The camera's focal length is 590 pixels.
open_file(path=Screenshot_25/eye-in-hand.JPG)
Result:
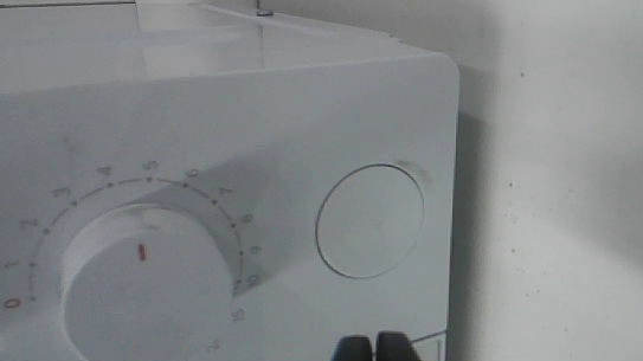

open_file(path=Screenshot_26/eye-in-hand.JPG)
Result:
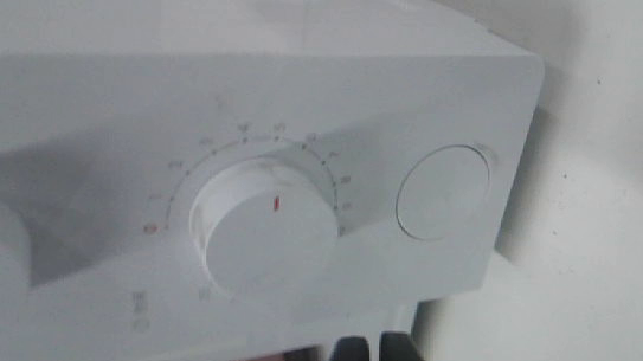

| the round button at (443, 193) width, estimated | 3.5 centimetres |
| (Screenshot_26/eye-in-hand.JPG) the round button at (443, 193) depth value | 19.3 centimetres |
